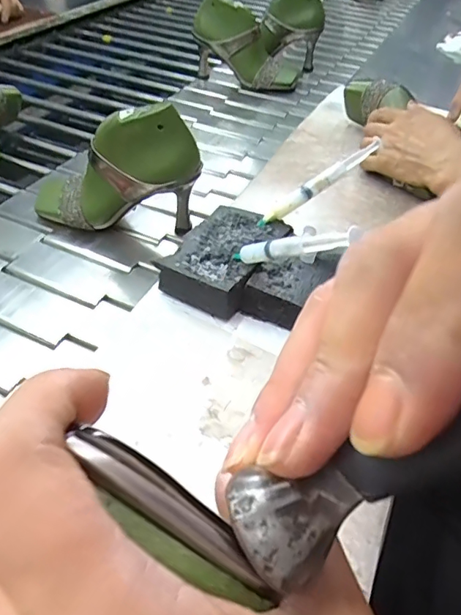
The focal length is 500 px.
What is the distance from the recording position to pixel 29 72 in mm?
1025

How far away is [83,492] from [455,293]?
7.9cm

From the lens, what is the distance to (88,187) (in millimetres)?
590

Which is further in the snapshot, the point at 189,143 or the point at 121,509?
the point at 189,143

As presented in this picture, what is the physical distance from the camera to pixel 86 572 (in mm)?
89

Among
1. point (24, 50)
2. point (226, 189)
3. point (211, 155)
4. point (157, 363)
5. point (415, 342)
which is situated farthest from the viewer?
point (24, 50)

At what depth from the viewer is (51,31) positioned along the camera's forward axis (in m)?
1.203

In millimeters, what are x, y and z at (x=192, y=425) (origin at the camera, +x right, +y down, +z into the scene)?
(-28, 87, 371)

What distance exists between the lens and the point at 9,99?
784mm

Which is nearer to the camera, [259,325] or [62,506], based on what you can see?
[62,506]

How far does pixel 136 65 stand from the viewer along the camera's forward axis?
108.9cm

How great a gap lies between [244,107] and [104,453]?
0.946 m

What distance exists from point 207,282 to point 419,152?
33.0 centimetres

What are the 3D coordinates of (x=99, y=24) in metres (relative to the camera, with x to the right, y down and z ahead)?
(-0.339, -0.730, 1.301)

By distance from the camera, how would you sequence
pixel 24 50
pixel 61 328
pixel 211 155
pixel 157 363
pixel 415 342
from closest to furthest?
pixel 415 342 < pixel 157 363 < pixel 61 328 < pixel 211 155 < pixel 24 50

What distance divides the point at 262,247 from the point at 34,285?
0.902 ft

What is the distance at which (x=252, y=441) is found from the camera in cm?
12.8

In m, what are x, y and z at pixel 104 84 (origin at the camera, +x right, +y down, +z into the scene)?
(-0.253, -0.446, 1.008)

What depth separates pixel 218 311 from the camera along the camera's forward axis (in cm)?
44.2

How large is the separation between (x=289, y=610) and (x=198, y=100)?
992mm

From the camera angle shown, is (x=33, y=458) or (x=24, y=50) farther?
(x=24, y=50)

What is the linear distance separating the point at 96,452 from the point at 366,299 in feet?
0.226

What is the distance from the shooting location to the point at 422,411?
89mm
